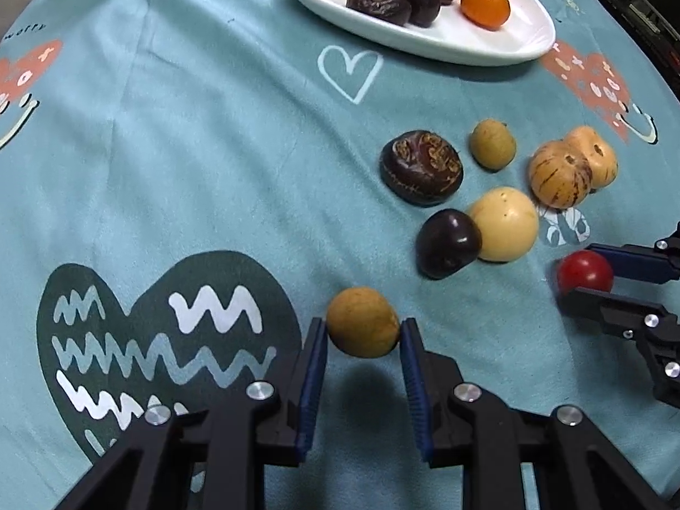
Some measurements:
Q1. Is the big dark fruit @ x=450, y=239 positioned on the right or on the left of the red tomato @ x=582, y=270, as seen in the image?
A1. Left.

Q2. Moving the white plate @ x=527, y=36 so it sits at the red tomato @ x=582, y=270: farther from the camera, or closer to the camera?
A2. Closer.

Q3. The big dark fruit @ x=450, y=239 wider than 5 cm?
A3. No.

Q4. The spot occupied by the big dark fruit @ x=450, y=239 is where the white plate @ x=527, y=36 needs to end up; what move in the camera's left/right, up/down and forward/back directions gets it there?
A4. 11.3 cm left, 18.5 cm down and 10.2 cm back.

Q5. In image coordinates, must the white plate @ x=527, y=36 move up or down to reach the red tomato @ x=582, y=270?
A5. Down.

